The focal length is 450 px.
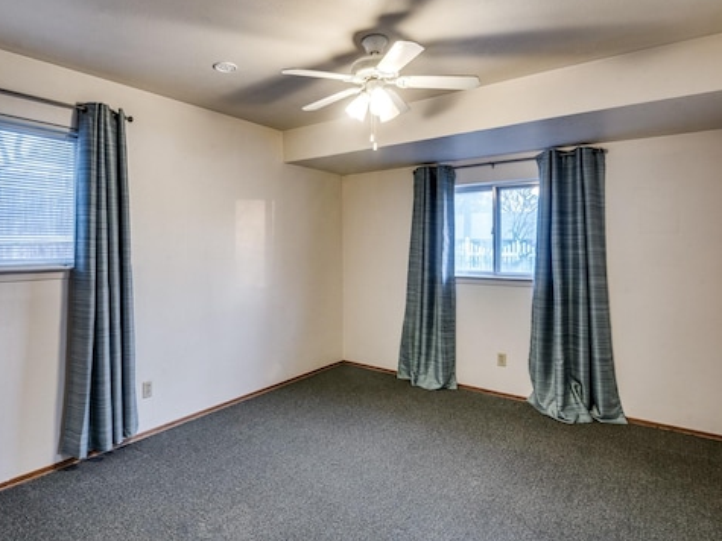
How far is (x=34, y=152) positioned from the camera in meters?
2.45

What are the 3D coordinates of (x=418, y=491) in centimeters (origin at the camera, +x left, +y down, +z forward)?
(-30, 119, 248)

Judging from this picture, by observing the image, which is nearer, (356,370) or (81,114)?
(81,114)

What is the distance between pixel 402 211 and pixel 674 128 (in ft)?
7.16

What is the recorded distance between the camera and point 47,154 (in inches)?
98.7

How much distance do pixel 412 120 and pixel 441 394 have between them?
2.34 meters

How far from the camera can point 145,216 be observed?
2.98m

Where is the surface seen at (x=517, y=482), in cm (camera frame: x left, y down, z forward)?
(-85, 117, 261)

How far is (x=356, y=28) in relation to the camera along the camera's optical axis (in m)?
2.20

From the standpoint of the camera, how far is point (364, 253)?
15.9ft

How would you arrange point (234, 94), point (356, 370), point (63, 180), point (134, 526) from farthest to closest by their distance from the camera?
point (356, 370) > point (234, 94) > point (63, 180) > point (134, 526)

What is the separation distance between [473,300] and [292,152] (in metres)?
2.11

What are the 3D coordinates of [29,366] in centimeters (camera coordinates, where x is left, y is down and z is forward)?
(191, 56, 245)

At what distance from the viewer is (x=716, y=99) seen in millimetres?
2596

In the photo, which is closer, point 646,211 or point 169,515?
point 169,515

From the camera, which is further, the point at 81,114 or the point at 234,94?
the point at 234,94

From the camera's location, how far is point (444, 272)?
422 centimetres

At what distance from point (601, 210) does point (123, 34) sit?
3.38 meters

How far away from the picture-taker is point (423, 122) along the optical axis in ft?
10.9

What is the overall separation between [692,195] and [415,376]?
2.54 meters

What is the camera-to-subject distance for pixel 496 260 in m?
4.17

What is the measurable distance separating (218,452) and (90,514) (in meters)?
0.82

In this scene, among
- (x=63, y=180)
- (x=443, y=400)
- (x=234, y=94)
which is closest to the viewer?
(x=63, y=180)
